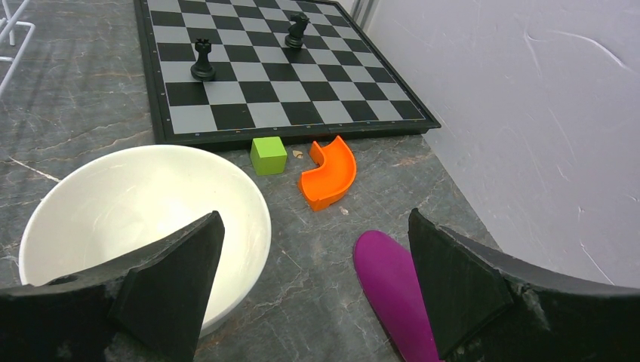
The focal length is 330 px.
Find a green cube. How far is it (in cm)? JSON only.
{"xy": [267, 147], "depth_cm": 28.6}
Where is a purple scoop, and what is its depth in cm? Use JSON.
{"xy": [385, 271], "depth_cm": 24.3}
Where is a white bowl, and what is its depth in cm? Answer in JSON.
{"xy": [140, 191], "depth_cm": 20.1}
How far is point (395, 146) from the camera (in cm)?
37.6
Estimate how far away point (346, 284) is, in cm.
24.9
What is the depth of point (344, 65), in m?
0.424
